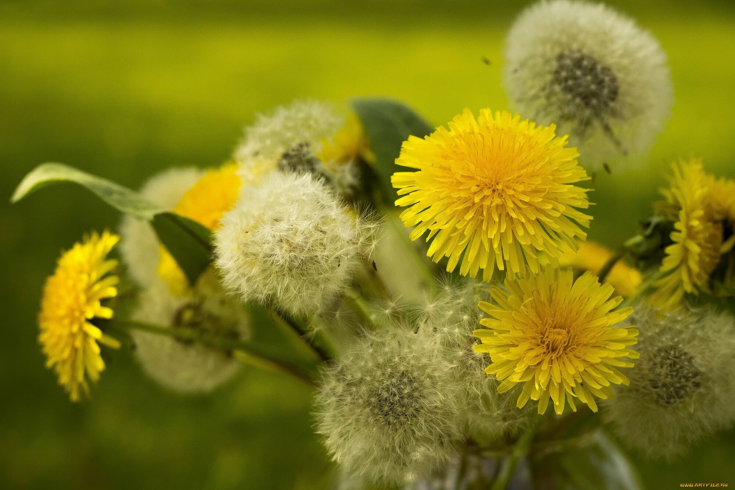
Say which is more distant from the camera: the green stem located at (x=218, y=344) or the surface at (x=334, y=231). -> green stem located at (x=218, y=344)
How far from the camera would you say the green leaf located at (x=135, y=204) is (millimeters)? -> 196
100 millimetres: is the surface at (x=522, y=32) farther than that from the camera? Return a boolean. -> True
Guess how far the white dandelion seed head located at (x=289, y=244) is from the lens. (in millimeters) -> 170
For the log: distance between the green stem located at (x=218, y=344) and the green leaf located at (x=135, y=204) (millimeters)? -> 41
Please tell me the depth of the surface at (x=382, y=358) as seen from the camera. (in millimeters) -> 171
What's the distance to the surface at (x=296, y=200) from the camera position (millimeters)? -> 176
